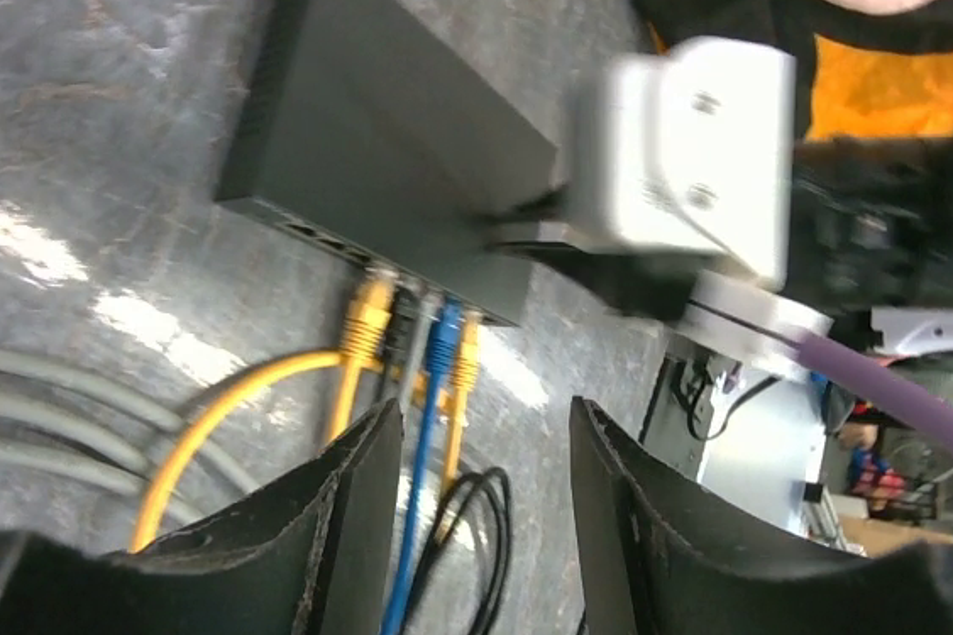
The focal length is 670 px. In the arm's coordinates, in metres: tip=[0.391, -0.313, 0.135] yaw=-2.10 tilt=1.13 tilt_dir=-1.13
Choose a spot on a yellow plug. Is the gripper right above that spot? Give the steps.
Yellow plug: at (369, 309)
Spot straight below the gripper: (207, 376)
Offset right in the picture ≈ 0.062 m
Offset up in the picture ≈ 0.022 m
Picture right, in the arm's axes = (cos(yaw), sin(yaw)) = (cos(-2.10), sin(-2.10)) = (-0.505, -0.863)
Picture up, in the arm's axes = (-sin(yaw), cos(yaw)) = (0.863, -0.505)
Move = offset right · picture right + offset up · picture up = 0.062 · (-0.505, -0.863) + 0.022 · (0.863, -0.505) = (-0.012, -0.065) m
New position = tip + move = (0.391, -0.313) + (-0.012, -0.065) = (0.379, -0.378) m
Length of the move = √((-0.012)² + (-0.065)²) = 0.066 m
Lined up (within 0.02 m)? 0.066 ≥ 0.02, so no
